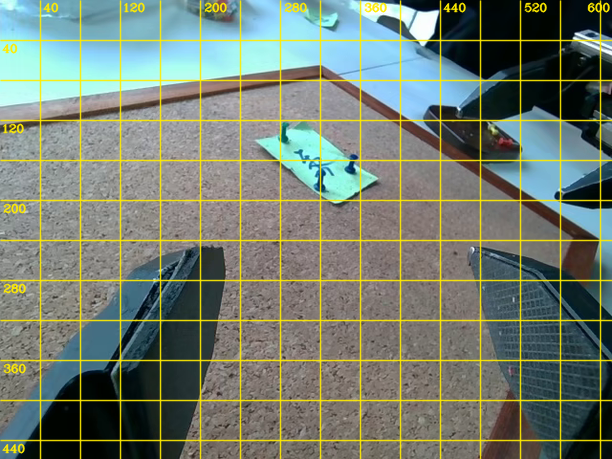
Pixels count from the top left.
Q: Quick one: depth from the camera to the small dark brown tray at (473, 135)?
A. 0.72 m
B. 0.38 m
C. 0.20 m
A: B
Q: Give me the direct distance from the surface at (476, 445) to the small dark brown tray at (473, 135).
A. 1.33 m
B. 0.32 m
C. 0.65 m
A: B
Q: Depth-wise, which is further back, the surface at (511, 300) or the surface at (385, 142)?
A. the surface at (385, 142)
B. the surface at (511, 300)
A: A
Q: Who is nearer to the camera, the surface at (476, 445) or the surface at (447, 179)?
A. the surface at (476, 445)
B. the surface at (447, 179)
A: A
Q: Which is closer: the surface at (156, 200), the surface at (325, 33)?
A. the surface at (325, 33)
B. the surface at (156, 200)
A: B
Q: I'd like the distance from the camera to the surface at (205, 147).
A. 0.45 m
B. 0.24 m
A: B
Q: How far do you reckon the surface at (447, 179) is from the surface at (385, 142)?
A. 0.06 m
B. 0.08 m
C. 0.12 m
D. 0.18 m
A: A
